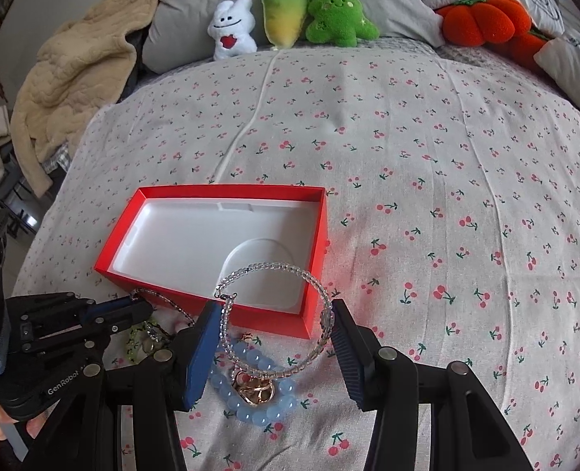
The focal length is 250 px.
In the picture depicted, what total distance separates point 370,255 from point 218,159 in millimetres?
214

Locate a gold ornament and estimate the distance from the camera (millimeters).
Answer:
(254, 389), 153 millimeters

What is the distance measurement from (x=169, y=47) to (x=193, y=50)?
3.91 inches

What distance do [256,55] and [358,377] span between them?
53.3 cm

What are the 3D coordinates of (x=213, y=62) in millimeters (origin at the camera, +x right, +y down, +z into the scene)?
(-157, -369, 430)

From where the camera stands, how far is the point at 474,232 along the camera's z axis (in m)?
0.18

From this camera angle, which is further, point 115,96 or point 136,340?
point 115,96

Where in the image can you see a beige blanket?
(78, 78)

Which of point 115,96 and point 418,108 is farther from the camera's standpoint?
point 115,96

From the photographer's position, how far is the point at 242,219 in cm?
19.9

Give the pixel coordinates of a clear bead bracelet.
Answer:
[272,268]

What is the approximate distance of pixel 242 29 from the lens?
1.537 ft

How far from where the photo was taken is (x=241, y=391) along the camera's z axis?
15.5 centimetres

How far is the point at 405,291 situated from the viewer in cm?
17.2

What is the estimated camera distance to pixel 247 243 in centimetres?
18.8

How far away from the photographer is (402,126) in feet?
0.90

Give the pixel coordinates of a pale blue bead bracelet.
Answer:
[256,410]

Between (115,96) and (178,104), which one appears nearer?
(178,104)

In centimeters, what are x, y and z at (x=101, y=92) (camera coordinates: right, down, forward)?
(-65.5, -51.6, 60.1)

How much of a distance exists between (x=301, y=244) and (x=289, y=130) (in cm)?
17.9

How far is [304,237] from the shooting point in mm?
177
